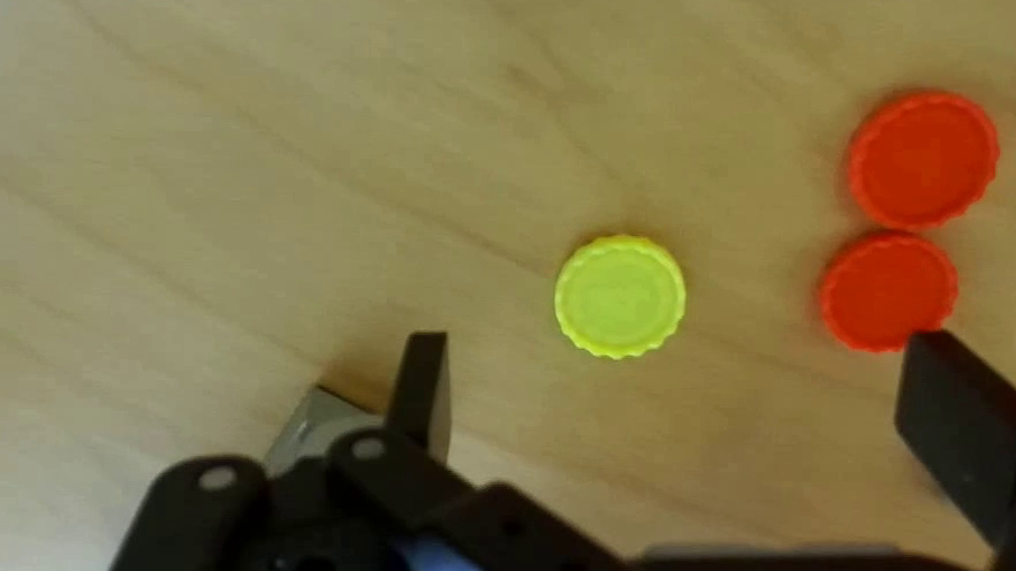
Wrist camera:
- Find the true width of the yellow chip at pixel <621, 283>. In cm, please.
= 3.1
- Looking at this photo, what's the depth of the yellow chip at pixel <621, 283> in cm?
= 20.2
